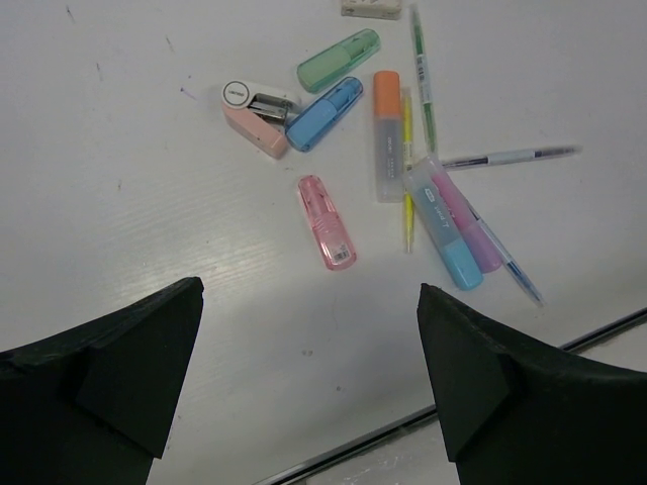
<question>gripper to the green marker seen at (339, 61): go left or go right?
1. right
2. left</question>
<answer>1</answer>
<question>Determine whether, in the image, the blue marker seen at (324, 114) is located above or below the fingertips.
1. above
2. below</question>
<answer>1</answer>
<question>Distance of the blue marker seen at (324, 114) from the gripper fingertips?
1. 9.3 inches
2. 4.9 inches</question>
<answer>1</answer>
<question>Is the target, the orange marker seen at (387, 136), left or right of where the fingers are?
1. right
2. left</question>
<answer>1</answer>
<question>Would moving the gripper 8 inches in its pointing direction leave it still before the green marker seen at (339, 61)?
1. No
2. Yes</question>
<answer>2</answer>
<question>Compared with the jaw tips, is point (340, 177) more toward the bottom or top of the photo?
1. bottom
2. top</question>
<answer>2</answer>
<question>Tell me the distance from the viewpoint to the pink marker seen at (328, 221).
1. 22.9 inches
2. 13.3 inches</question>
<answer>2</answer>
